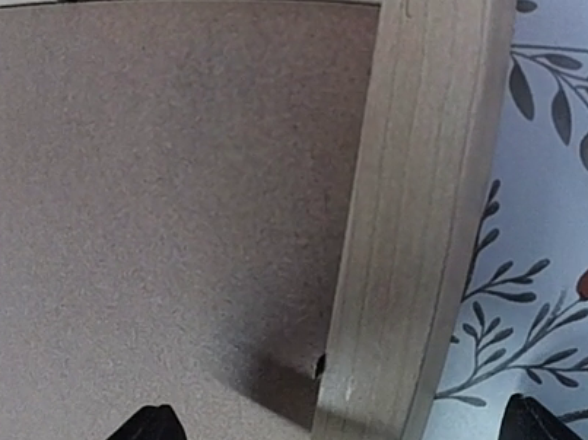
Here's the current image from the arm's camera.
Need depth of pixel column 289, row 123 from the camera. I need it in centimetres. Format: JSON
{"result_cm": 9.1}
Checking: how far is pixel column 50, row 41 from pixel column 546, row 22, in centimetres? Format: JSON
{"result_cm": 13.2}
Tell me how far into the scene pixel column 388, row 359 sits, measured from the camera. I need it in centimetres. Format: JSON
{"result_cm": 8.4}
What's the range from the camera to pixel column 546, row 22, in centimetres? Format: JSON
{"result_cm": 8.1}
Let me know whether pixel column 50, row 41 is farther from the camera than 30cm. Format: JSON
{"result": false}
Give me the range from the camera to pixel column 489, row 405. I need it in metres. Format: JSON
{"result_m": 0.100}
